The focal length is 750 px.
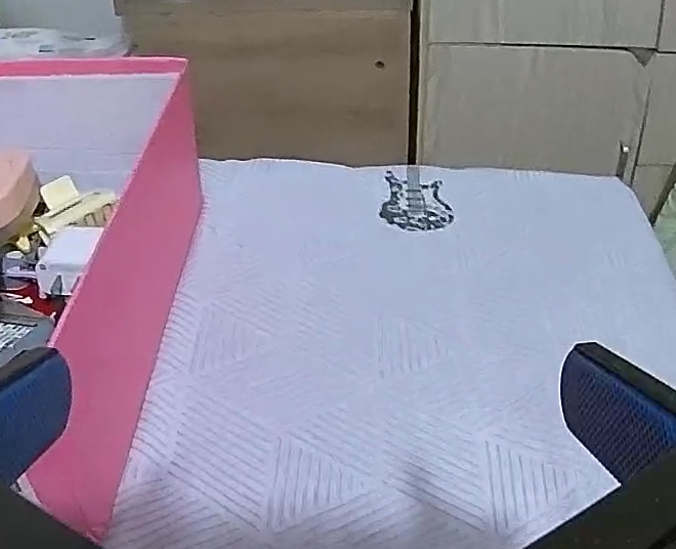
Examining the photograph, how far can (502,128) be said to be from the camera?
4.013 feet

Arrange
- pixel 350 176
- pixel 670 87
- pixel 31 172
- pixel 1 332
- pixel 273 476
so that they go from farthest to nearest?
1. pixel 670 87
2. pixel 350 176
3. pixel 31 172
4. pixel 1 332
5. pixel 273 476

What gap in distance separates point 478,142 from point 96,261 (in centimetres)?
101.6

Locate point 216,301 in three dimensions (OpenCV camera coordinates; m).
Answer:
(-0.072, 0.017, 0.451)

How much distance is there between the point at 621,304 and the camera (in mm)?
445

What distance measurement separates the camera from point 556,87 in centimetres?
116.8

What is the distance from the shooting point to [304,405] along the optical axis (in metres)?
0.390

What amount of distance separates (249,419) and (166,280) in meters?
0.099

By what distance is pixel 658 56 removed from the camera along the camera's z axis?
1.123 metres

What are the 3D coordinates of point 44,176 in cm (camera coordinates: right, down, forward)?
(-21.1, -6.7, 51.8)

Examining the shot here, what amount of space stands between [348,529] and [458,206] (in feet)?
0.894

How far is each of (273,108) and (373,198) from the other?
0.757 meters

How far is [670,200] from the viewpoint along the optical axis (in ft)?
3.881

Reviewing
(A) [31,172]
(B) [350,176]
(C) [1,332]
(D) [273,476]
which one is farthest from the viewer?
(B) [350,176]

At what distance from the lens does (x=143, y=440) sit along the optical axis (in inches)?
14.45

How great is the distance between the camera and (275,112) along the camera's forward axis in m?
1.254

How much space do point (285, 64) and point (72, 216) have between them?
0.812 m

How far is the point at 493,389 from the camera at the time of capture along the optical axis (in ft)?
1.292

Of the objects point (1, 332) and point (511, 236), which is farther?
point (511, 236)

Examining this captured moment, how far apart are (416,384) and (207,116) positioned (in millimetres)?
963

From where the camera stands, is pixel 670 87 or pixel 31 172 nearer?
pixel 31 172

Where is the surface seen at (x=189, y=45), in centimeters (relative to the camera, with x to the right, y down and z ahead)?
(-24.2, -37.1, 118.9)
